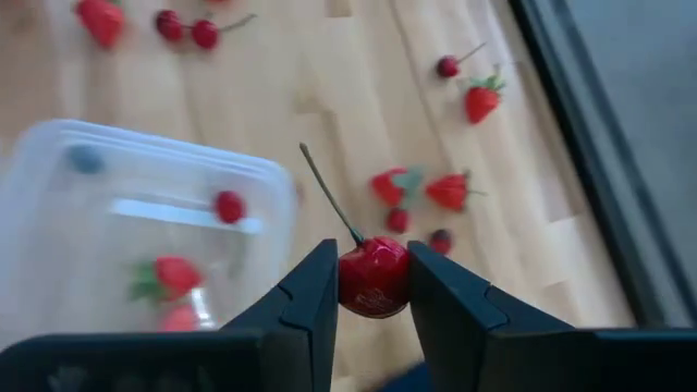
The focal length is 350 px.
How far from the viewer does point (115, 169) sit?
0.928 ft

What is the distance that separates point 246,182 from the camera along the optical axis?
29.9 cm

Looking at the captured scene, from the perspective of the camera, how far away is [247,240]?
288 millimetres

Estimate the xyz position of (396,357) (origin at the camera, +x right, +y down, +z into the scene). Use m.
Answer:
(0.041, 0.133, 0.287)

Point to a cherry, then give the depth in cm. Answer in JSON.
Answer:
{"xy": [374, 277], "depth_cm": 9.6}

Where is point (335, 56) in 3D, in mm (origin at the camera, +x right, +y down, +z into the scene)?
(-11, -134, 346)

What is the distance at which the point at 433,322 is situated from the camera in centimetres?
8.3

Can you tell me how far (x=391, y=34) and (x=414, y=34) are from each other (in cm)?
2.5

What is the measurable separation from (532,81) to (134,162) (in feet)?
1.288

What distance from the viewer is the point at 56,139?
0.232m

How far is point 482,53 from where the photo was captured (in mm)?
378

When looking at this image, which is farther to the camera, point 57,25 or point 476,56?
point 476,56

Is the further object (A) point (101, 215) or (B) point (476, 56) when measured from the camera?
(B) point (476, 56)

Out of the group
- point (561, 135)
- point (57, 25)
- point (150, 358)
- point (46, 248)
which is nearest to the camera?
point (150, 358)

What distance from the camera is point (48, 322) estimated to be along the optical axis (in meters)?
0.249

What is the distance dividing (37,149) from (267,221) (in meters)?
0.162

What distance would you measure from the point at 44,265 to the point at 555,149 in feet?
1.513

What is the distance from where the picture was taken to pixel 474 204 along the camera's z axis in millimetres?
333
